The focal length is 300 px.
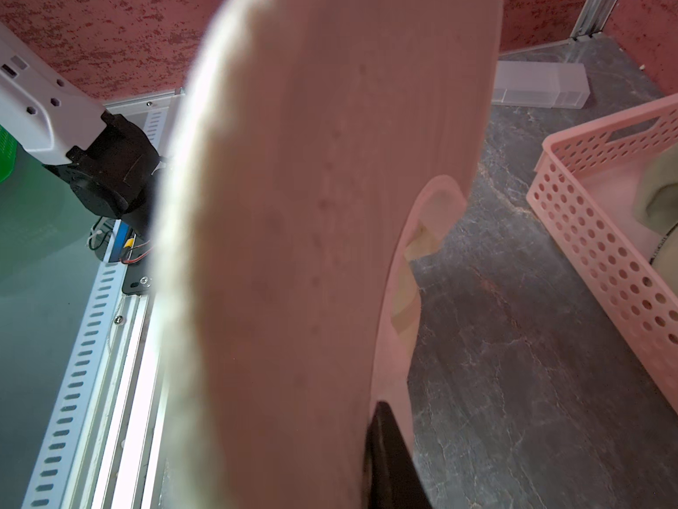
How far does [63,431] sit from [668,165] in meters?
0.697

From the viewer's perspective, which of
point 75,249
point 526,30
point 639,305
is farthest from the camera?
point 526,30

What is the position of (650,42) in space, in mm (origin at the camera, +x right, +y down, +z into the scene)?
(511, -323, 445)

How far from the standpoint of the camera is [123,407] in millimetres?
336

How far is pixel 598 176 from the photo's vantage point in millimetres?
362

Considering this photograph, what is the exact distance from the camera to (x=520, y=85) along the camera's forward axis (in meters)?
0.432

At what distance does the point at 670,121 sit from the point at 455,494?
0.456m

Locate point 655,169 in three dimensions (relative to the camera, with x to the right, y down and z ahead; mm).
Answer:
(350, -87, 301)

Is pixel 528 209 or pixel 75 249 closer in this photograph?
pixel 528 209

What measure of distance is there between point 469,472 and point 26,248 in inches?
24.93

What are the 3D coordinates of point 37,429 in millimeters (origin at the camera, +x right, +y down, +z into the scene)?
(-320, 175, 340)

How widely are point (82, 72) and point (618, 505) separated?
91.8 cm

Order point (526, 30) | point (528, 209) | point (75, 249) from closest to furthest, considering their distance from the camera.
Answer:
point (528, 209) → point (75, 249) → point (526, 30)

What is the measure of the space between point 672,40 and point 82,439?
919 mm

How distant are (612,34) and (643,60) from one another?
90 millimetres

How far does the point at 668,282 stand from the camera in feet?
0.806

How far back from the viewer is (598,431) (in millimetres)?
252

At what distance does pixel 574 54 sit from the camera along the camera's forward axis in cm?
47.9

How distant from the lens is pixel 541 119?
42.6 centimetres

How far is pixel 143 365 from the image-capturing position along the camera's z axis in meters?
0.353

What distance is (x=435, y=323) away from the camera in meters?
0.319

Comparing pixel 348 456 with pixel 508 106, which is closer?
pixel 348 456
